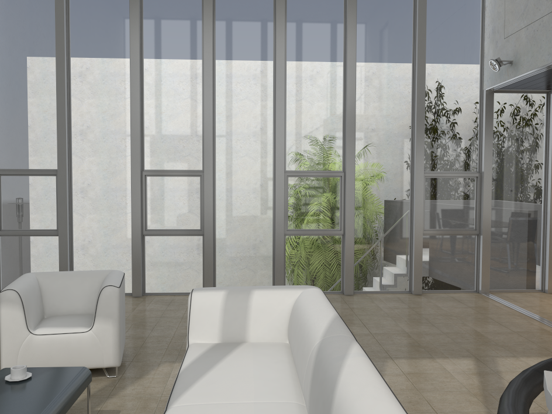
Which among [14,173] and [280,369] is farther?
[14,173]

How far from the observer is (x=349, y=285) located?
6.77 m

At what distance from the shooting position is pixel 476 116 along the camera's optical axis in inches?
271

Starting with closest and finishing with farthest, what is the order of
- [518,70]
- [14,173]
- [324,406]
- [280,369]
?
1. [324,406]
2. [280,369]
3. [518,70]
4. [14,173]

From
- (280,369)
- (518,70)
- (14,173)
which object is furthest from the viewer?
(14,173)

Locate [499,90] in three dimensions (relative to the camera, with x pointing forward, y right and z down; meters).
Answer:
(6.85, 2.95, -1.53)

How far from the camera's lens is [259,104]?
673cm

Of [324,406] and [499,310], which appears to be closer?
[324,406]

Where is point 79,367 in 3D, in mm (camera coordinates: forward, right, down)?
(2983, -1128, 923)

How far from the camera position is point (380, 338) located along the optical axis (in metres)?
4.88

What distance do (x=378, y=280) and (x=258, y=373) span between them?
4277mm

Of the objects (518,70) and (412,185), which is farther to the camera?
(412,185)

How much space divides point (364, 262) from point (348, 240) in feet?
1.32

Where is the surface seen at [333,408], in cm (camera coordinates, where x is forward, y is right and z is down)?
(187, 21, 73)

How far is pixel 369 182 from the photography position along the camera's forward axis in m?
6.85

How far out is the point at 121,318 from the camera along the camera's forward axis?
13.1 feet

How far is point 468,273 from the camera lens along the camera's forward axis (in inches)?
274

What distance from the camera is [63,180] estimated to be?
6.53 meters

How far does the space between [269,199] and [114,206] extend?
2.00 metres

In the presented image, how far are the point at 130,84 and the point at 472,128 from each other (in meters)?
4.48

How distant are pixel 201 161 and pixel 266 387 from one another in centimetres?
439

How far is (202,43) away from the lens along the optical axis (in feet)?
21.8

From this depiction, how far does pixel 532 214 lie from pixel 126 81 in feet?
18.5
